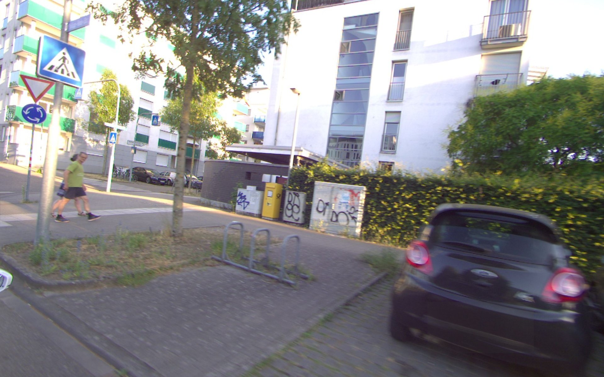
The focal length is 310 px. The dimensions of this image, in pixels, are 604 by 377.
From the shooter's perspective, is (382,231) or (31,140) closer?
(382,231)

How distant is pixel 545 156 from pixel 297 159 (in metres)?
8.20

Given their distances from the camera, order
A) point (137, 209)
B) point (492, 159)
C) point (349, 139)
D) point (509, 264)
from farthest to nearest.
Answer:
1. point (349, 139)
2. point (492, 159)
3. point (137, 209)
4. point (509, 264)

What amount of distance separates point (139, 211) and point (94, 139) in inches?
1075

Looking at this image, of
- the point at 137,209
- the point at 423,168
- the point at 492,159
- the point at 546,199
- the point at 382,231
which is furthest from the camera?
the point at 423,168

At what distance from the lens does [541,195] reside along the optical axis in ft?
23.8

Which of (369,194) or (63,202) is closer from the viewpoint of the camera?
(63,202)

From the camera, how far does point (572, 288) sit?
2520 millimetres

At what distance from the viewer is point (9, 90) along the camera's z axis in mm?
27560

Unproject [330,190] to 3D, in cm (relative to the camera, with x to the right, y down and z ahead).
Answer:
(86, -20, 981)

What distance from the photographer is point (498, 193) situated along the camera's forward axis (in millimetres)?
7650

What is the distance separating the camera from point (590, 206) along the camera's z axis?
22.3ft

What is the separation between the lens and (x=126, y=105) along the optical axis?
27.2m

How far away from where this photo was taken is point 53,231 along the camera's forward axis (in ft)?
21.2

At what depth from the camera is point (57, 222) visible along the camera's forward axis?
24.1 feet

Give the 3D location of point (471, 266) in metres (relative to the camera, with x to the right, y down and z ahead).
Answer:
(1.46, 0.58, 2.69)

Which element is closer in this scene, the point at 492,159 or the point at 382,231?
the point at 382,231

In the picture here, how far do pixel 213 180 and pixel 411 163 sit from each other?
10260 millimetres

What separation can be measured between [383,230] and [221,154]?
34537 mm

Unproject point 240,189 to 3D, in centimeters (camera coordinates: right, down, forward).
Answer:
(-243, -27, 1200)

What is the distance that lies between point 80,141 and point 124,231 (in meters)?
29.8

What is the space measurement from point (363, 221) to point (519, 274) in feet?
22.6

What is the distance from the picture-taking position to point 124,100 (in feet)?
89.1
